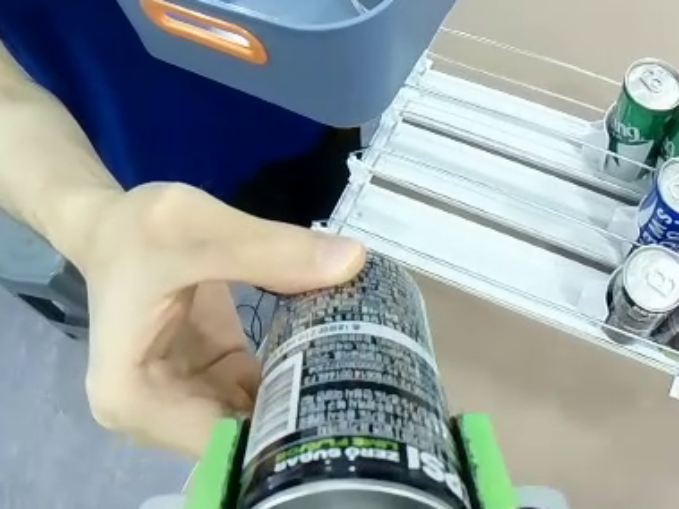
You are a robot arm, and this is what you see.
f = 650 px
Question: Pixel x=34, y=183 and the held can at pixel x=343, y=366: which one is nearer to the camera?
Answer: The held can at pixel x=343, y=366

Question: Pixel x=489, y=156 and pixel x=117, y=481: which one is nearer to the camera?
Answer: Pixel x=489, y=156

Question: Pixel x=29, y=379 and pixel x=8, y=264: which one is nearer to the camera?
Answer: Pixel x=8, y=264

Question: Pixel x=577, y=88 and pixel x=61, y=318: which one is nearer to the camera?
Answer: Pixel x=577, y=88

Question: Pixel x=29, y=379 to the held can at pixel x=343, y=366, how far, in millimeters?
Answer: ~1743 millimeters

